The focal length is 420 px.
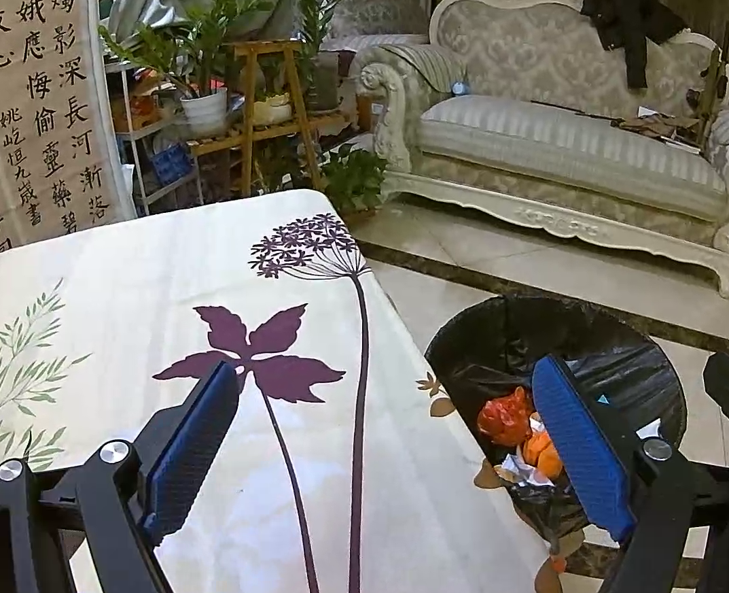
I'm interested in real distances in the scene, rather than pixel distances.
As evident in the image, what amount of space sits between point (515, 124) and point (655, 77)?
2.935ft

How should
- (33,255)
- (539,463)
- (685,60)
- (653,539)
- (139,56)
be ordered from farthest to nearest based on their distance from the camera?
(685,60) → (139,56) → (33,255) → (539,463) → (653,539)

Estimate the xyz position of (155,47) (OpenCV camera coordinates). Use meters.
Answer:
(-0.656, -0.737, 0.988)

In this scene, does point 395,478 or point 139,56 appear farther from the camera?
point 139,56

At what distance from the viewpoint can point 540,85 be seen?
5.587 ft

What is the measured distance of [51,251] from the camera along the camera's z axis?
1.366ft

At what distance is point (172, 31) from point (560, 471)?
4.914 ft

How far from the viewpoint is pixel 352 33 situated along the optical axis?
2655 millimetres

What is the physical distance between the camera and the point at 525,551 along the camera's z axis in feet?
0.579

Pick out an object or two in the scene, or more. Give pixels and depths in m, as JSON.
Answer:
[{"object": "wooden stand", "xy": [271, 97], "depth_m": 1.193}, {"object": "table", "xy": [121, 287], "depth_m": 0.359}]

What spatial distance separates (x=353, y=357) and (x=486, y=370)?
0.207 metres

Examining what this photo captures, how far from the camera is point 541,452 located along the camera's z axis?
0.362 meters

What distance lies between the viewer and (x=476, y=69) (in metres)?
1.819

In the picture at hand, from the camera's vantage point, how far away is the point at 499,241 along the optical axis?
1.591m

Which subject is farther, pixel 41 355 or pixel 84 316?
pixel 84 316

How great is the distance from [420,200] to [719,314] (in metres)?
1.403

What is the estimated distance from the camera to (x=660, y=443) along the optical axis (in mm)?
69

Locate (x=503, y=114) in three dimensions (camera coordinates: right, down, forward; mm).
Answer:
(531, -686, 1417)
